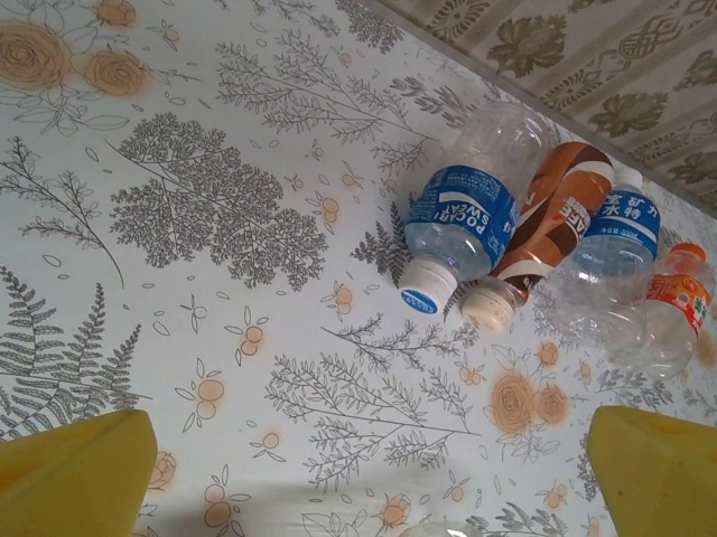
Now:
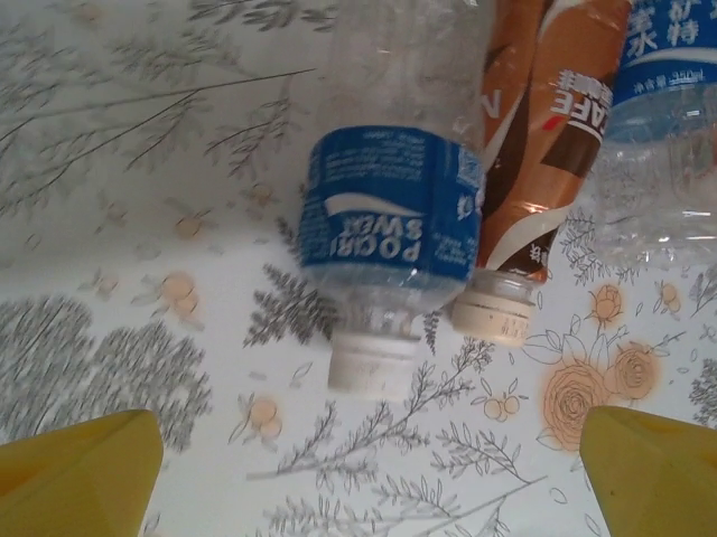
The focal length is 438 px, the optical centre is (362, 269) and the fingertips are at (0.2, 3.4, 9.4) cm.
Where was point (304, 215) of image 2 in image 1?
[421, 199]
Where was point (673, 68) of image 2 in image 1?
[623, 227]
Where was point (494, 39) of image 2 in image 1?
[539, 170]
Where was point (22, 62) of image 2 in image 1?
[308, 63]
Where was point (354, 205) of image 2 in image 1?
[458, 198]
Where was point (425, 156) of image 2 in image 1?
[499, 193]
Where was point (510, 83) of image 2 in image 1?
[541, 192]
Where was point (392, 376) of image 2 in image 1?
[441, 291]
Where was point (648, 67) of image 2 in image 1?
[611, 222]
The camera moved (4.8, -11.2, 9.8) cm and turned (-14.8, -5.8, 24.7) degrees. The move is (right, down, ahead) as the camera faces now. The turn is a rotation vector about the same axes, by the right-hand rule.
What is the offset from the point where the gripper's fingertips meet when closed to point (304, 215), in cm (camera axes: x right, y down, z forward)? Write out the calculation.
Same point in image 1: (421, 199)
Lens distortion: small
Without the rotation = (421, 199) rotated by (14.8, 5.8, -24.7) degrees = (409, 45)
Parallax in y = 45 - 215 = -170 px
Pixels from centre = 45 - 269 = -224 px
Depth = (focal length · move down - pixels from centre · move ahead) / parallax = (438 · (-11.2) - (-224) · 9.8) / (-170) = (-4905.6 - (-2195.2)) / (-170) = -2710.4 / (-170) = 15.9 cm
Right of the camera = (x - centre x) · depth / focal length = (304 - 362) · 15.9 / 438 = -2.1 cm
Down from the camera = (y - centre y) · depth / focal length = (215 - 269) · 15.9 / 438 = -2.0 cm
From the fingertips = (right, down, depth) - fingertips = (-2.1, -2.0, 15.9) - (0.2, 3.4, 9.4) = (-2.3, -5.4, 6.5) cm
Between the fingers? no
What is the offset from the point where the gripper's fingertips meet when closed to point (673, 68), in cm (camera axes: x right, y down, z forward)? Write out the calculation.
Same point in image 1: (623, 227)
Lens distortion: small
Without the rotation = (623, 227) rotated by (14.8, 5.8, -24.7) degrees = (640, -35)
Parallax in y = -35 - 68 = -103 px
Pixels from centre = -35 - 269 = -304 px
Depth = (focal length · move down - pixels from centre · move ahead) / parallax = (438 · (-11.2) - (-304) · 9.8) / (-103) = (-4905.6 - (-2979.2)) / (-103) = -1926.4 / (-103) = 18.7 cm
Right of the camera ≈ 13.5 cm
Down from the camera ≈ -8.7 cm
From the fingertips = (right, down, depth) - fingertips = (13.5, -8.7, 18.7) - (0.2, 3.4, 9.4) = (13.3, -12.1, 9.3) cm
Between the fingers? no
